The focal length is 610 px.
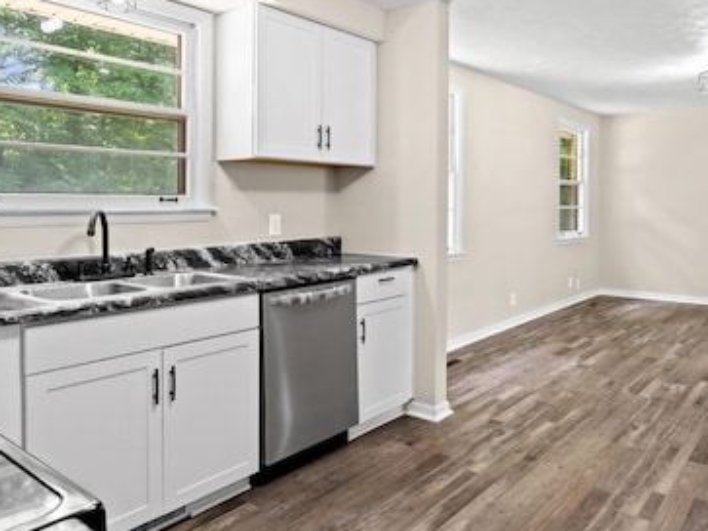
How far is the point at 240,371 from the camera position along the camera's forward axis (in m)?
2.59

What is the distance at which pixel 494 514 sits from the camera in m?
2.47

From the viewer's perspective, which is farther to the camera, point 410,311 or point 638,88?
point 638,88

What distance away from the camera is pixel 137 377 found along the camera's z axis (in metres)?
2.23

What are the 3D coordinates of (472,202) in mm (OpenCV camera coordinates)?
(1025, -551, 5130)

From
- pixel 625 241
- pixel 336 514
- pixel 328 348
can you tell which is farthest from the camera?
pixel 625 241

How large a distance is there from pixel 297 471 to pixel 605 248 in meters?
6.06

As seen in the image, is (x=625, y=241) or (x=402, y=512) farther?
(x=625, y=241)

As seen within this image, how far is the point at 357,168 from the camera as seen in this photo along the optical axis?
12.1 ft

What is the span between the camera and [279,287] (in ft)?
8.88

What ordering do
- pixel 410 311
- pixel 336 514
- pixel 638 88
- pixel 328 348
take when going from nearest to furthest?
pixel 336 514, pixel 328 348, pixel 410 311, pixel 638 88

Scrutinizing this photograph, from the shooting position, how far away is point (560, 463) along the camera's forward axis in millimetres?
2914

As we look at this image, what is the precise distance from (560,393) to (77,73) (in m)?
3.28

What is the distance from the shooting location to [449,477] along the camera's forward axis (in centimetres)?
280

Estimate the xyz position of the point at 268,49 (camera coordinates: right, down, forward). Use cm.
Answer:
(-42, -108, 297)

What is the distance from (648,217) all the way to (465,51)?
13.3 ft

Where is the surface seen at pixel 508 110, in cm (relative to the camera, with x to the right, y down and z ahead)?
(146, -147, 558)

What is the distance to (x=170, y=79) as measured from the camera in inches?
119

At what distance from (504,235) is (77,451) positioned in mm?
4315

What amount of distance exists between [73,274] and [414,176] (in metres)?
1.82

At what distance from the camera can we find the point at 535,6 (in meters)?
3.46

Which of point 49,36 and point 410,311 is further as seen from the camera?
point 410,311

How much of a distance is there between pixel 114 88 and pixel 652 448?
10.3ft
